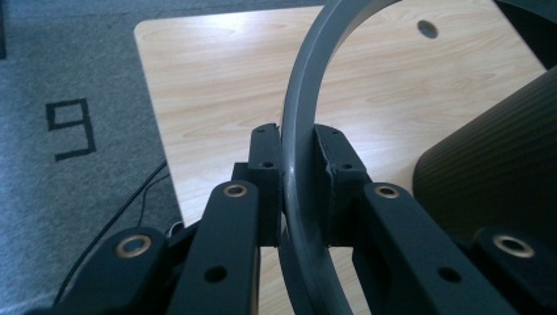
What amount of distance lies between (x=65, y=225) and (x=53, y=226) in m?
0.030

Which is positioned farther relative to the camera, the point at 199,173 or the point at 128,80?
the point at 128,80

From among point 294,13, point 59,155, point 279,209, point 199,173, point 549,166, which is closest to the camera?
point 279,209

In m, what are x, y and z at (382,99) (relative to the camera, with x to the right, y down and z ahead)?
(0.178, -0.097, 0.476)

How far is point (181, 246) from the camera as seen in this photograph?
71mm

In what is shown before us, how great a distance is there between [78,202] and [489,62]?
1.141 m

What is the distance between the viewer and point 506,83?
0.575m

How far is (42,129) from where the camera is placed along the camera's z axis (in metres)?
0.921

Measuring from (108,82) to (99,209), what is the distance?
0.471m

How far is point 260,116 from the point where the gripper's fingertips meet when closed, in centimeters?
30.6

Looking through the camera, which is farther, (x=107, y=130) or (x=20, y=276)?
(x=107, y=130)

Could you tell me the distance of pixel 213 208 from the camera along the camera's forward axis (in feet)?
0.228

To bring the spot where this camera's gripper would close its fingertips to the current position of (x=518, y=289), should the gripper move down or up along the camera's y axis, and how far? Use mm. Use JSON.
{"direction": "down", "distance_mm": 18}

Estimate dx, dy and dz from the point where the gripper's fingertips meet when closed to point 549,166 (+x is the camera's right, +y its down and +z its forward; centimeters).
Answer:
(22.7, 0.1, 13.3)

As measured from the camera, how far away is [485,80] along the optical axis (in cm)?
56.1

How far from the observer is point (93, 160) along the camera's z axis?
0.923 metres

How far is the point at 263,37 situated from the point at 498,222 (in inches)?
16.01

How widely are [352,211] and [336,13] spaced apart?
0.089 metres

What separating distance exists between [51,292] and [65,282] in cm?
3.4

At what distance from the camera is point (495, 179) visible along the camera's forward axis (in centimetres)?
29.4

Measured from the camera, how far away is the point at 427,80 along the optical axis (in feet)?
1.707

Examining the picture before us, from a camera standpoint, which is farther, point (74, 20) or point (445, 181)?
point (74, 20)

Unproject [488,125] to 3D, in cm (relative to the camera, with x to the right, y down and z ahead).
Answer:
(24.2, -3.6, 32.3)

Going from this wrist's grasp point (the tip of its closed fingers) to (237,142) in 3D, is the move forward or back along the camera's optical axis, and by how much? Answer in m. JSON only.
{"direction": "forward", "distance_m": 0.273}

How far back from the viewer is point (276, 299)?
0.323 m

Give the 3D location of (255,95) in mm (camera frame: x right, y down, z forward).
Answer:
(-32, -91, 421)

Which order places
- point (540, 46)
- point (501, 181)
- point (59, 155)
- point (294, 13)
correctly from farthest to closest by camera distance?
point (59, 155)
point (540, 46)
point (294, 13)
point (501, 181)
